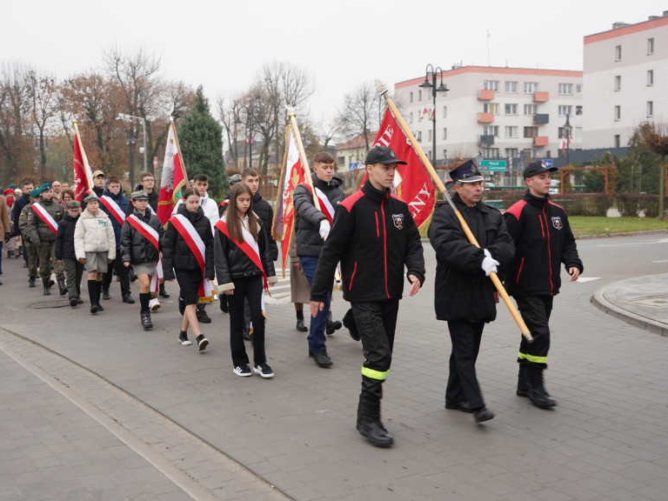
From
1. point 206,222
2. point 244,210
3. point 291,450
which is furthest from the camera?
point 206,222

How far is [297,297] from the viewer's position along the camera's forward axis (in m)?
8.87

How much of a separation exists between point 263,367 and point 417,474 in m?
2.74

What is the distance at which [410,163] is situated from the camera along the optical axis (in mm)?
7388

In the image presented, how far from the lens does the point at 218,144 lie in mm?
61248

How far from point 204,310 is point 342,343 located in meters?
2.76

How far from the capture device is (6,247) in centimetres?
2133

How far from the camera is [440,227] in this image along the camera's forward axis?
18.4ft

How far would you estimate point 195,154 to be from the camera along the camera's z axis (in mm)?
60056

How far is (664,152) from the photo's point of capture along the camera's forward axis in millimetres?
30790

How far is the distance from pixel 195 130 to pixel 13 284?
1833 inches

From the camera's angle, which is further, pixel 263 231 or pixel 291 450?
pixel 263 231

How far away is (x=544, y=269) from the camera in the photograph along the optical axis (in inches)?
234

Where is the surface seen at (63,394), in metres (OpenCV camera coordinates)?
(-2.30, 1.22, 6.55)

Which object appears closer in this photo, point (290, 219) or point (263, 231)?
point (263, 231)

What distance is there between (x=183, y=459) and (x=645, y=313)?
690 cm

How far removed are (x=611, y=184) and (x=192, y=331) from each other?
117ft

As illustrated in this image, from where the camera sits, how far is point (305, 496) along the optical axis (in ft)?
14.3

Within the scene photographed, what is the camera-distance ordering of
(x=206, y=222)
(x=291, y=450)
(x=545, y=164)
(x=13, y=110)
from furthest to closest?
(x=13, y=110)
(x=206, y=222)
(x=545, y=164)
(x=291, y=450)

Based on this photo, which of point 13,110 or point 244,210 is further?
point 13,110

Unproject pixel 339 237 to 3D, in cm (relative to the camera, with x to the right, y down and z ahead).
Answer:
(4, -9, 546)

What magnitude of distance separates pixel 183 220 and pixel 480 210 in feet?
12.7

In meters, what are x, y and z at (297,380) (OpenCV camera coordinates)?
(-0.34, 1.19, 7.01)
